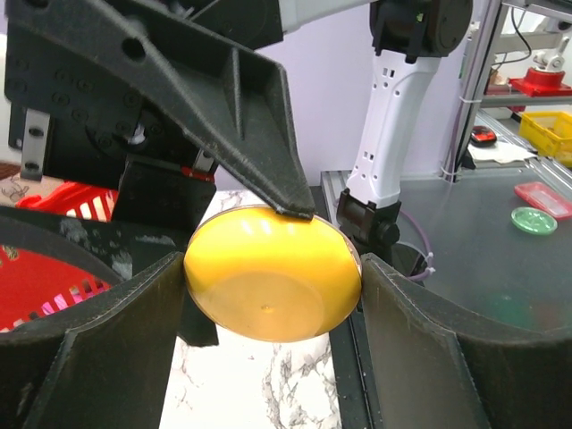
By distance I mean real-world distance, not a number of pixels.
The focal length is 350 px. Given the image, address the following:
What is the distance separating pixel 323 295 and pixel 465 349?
0.067 meters

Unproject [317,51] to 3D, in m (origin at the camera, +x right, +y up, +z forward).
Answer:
(0.056, 0.320, 0.667)

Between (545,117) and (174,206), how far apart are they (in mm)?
3107

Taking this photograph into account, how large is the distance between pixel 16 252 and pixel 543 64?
149.5 centimetres

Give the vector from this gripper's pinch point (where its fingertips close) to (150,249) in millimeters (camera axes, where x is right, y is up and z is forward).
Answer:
(-68, 2, 40)

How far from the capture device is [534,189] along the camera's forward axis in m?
0.740

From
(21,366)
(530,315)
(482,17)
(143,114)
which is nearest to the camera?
(21,366)

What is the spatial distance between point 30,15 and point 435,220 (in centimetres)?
69.1

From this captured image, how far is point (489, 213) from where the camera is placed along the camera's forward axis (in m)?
0.703

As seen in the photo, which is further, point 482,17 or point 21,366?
point 482,17

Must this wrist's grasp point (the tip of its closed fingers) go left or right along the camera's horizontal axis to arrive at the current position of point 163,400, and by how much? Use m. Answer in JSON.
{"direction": "left", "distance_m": 0.037}

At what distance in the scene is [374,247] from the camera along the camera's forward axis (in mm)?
518

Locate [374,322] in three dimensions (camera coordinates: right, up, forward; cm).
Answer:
(3.0, -3.7, 12.4)

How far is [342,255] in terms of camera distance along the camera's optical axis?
0.127 meters

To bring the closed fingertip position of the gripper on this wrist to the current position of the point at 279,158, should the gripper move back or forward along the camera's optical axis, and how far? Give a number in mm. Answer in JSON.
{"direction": "back", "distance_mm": 21}

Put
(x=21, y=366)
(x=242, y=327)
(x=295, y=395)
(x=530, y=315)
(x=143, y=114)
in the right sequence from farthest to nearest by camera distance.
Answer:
1. (x=530, y=315)
2. (x=295, y=395)
3. (x=143, y=114)
4. (x=242, y=327)
5. (x=21, y=366)

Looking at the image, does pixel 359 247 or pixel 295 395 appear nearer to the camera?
pixel 295 395

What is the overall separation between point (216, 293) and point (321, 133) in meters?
0.688

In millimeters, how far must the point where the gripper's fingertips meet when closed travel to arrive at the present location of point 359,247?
403

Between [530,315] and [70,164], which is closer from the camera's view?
[70,164]

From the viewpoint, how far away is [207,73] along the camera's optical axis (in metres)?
0.149

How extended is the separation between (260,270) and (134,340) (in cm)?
4.4

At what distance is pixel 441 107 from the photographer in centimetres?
73.0

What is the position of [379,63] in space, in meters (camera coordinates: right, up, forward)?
(0.106, 0.180, 0.404)

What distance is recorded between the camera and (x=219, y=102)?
0.447 ft

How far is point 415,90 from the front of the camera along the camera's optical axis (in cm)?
40.1

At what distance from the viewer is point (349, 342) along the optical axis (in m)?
0.487
